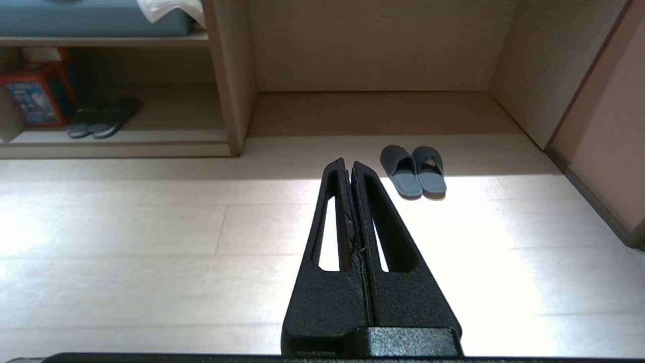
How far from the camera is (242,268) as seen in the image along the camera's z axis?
0.86 metres

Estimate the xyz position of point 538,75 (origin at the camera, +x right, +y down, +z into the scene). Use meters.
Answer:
(0.848, -0.419, 1.273)

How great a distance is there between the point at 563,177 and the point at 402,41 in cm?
86.6

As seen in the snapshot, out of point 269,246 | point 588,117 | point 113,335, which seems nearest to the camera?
point 113,335

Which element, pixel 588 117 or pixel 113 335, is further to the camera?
pixel 588 117

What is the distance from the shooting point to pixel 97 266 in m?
0.86

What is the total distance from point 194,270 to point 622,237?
4.006ft

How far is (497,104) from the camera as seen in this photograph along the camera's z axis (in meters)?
1.54

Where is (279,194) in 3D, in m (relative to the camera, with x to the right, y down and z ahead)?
(-0.146, 0.044, 1.076)

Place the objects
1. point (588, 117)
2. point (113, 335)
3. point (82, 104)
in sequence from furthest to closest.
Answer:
point (82, 104) → point (588, 117) → point (113, 335)

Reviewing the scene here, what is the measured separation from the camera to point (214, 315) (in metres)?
0.76

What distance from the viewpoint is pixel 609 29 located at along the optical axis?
0.96 metres

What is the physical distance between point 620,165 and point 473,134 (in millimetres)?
495

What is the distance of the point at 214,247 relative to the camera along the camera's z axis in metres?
0.91

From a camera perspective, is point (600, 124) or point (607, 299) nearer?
point (607, 299)

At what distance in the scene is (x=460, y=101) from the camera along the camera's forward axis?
156.7cm

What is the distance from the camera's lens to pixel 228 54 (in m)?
1.05

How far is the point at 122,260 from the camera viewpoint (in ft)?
2.86

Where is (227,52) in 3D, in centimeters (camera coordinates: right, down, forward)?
(-30.5, -40.5, 101.8)

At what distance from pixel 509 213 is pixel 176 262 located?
3.293ft

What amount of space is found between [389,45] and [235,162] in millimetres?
888

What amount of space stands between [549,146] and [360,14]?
93.7cm
